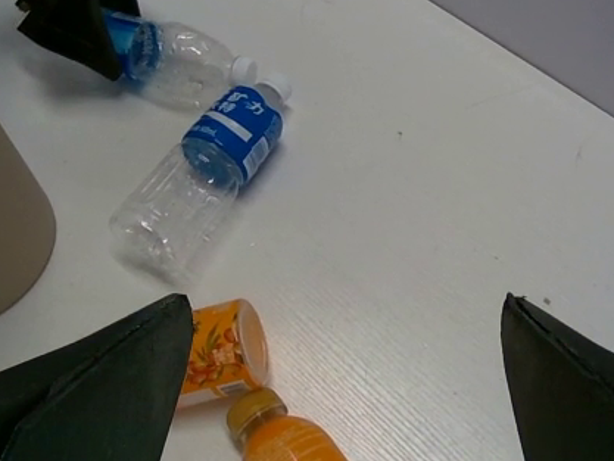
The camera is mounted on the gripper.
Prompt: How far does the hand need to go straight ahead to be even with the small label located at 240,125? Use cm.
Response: 29.4 cm.

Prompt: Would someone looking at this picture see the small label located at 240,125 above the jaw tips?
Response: Yes.

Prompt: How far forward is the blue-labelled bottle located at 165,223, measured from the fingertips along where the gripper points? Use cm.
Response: 24.3 cm.

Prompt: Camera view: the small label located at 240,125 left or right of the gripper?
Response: Left.

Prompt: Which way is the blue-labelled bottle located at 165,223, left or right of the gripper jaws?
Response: Left.

